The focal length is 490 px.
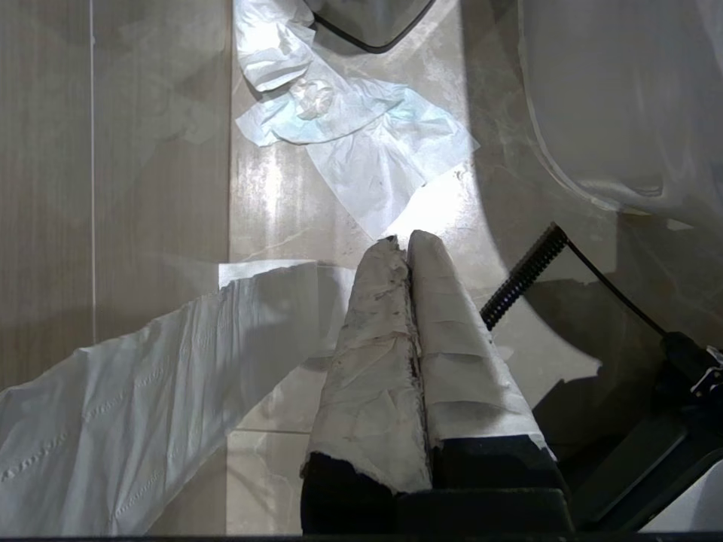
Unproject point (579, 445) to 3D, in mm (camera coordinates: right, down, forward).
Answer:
(262, 209, 588)

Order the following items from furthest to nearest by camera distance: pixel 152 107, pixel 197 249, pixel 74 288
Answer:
pixel 197 249
pixel 152 107
pixel 74 288

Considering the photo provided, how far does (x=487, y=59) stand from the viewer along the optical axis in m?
0.58

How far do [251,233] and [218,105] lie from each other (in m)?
0.15

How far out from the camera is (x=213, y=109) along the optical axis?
527 millimetres

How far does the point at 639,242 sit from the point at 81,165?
1.888 ft

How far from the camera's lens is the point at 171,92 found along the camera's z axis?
16.74 inches

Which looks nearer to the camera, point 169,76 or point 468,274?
point 169,76

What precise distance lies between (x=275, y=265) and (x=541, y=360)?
0.34 m

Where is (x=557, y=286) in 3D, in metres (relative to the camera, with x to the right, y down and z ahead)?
(0.233, 0.018, 0.585)

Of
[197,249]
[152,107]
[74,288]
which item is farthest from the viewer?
[197,249]

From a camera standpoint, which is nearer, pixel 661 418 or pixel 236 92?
pixel 661 418

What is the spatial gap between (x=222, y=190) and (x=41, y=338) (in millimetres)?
317

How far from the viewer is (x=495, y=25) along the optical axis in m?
0.58

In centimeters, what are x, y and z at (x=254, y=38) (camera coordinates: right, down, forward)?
(-11.9, -26.0, 55.0)

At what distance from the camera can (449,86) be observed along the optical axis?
1.894 ft

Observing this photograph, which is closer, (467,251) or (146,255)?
(146,255)

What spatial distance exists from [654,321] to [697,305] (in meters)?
0.06

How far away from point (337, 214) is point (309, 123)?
10.9 centimetres

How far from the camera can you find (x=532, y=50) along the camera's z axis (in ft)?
1.82

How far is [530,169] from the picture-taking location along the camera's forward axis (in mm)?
583

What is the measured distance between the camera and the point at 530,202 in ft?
1.91

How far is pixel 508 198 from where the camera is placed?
58.3 cm
